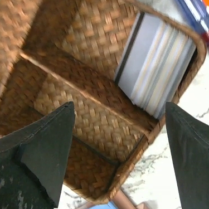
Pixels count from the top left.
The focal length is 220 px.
What's the approach distance from the fingertips to the woven tray located at (14, 5), in cm? A rough figure will do.
18
Q: lateral offset of the woven tray located at (14, 5) from the end effector's fingertips. Measure in cm. A rough figure will do. Count left as positive.
14
